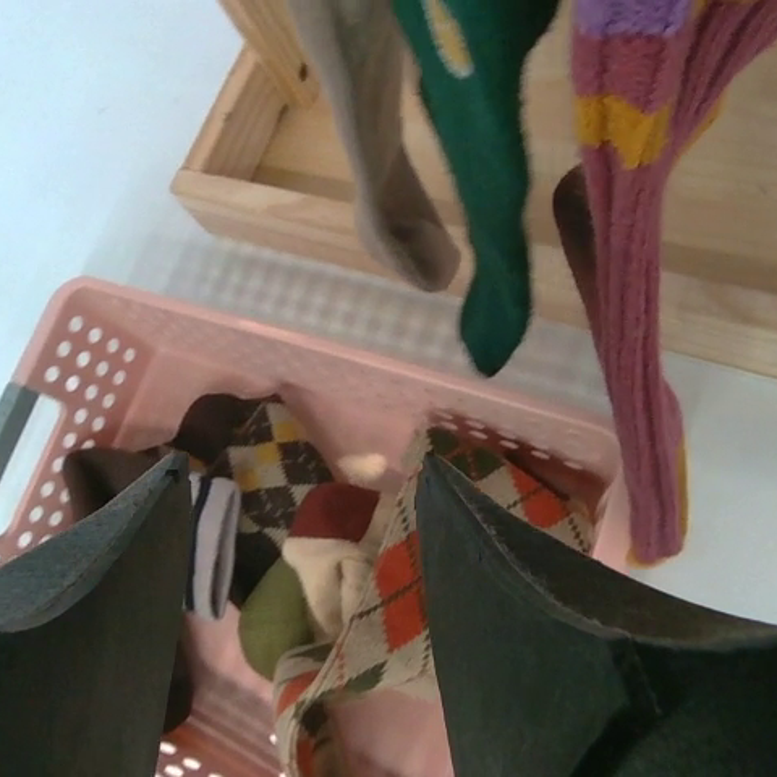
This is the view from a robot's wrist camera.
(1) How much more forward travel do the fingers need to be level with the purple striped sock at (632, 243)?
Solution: Roughly 2.4 centimeters ahead of the tips.
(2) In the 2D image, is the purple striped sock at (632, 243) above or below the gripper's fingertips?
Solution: The purple striped sock at (632, 243) appears above the gripper's fingertips in the 2D image.
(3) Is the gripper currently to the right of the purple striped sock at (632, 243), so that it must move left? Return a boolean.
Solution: false
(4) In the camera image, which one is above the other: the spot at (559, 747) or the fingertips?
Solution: In the camera image, the fingertips are above the spot at (559, 747).
